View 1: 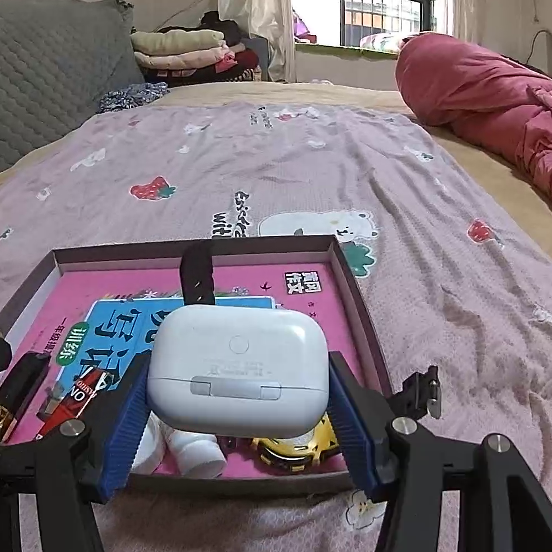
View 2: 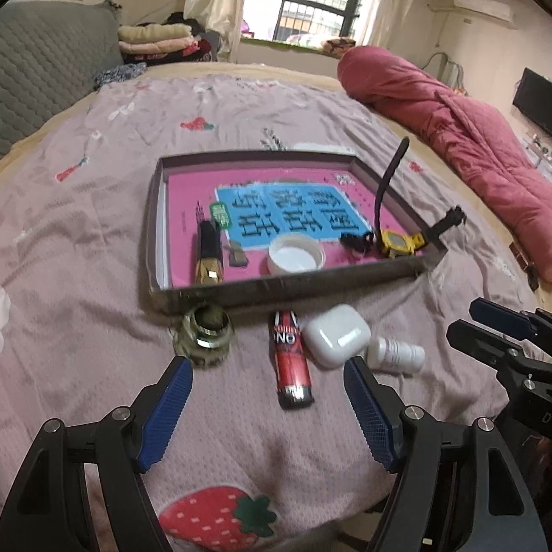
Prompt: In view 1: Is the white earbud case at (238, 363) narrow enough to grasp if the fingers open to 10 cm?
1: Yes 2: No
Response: 1

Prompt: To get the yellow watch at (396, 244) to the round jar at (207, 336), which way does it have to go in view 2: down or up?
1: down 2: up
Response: 1

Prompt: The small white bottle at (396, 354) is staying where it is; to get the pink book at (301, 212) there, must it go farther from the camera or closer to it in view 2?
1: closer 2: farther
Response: 1

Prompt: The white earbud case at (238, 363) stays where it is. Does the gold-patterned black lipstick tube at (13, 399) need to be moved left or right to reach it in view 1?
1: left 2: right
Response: 2

